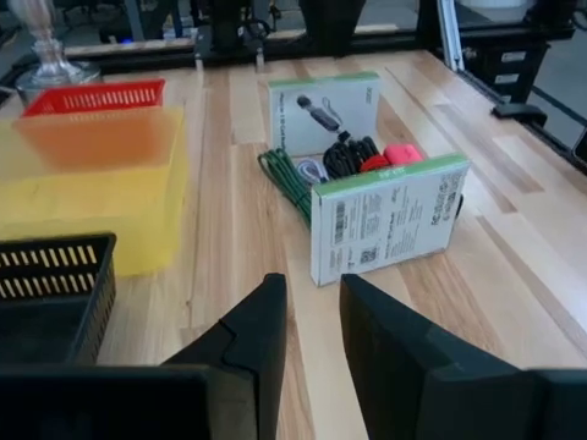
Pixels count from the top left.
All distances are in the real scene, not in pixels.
**What's the distance between the point at [147, 192] and the point at [187, 238]? Use a full sentence.**
A straight line from the point at [147, 192] to the point at [187, 238] would be 92 mm long.

**depth from camera for the point at [417, 344]
Use a full sentence.**
The photo places the point at [417, 344] at a depth of 67 mm.

**Depth reading at the point at [473, 196]? Use a full sentence.**
The point at [473, 196] lies at roughly 396 mm from the camera.

**Is the point at [187, 238] more distant from the camera than 160 mm? (Y/N)**
Y.

